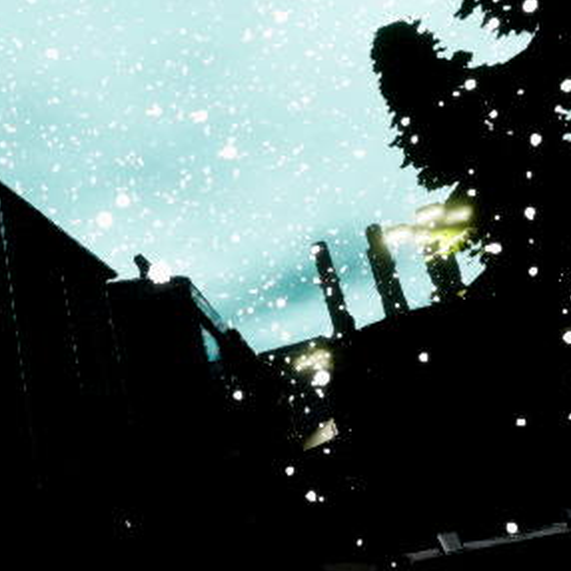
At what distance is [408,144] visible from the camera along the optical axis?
21.3 metres

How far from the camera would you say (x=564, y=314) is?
19.4m

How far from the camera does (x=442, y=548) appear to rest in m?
8.98

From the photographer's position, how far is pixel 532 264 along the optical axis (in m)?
17.5
